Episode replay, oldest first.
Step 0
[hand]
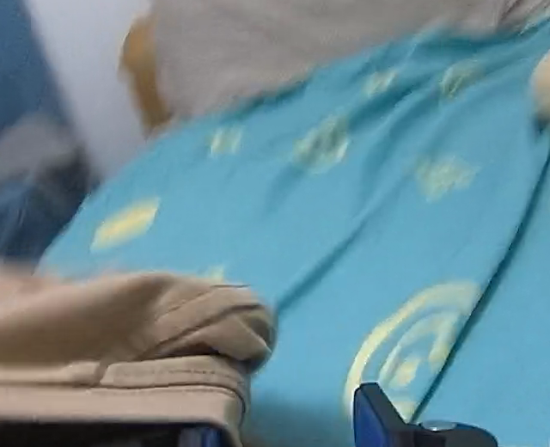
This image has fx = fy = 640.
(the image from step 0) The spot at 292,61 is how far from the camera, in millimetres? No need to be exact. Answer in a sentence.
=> Relative to the camera, the spot at 292,61 sits at a depth of 924 mm.
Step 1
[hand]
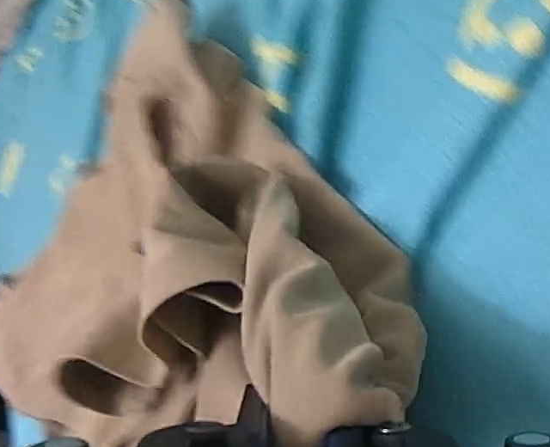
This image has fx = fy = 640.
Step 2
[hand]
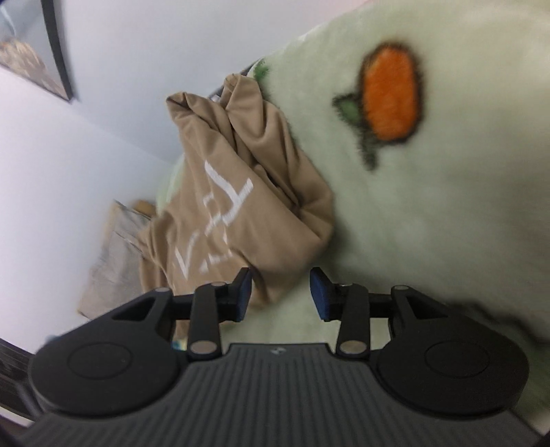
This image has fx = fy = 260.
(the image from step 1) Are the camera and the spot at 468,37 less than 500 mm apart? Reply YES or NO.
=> YES
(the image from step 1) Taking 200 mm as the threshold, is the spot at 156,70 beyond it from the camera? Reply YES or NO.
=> YES
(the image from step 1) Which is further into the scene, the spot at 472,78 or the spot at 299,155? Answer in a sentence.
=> Depth comparison of the spot at 472,78 and the spot at 299,155: the farther is the spot at 299,155.
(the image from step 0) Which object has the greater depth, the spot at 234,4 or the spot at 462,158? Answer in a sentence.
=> Seen from the camera, of the spot at 234,4 and the spot at 462,158 the further one is the spot at 234,4.
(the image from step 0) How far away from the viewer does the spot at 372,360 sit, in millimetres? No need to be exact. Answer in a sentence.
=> From the lens, the spot at 372,360 is about 268 mm away.
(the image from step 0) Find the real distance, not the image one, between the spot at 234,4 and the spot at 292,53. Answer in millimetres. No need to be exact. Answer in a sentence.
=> The Euclidean distance from the spot at 234,4 to the spot at 292,53 measures 121 mm.
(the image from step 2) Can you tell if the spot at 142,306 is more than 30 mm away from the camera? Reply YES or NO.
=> YES
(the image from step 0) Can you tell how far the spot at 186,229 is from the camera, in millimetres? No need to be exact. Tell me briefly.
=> The spot at 186,229 is at a depth of 526 mm.
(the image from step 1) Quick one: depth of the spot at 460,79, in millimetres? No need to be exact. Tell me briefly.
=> The depth of the spot at 460,79 is 216 mm.
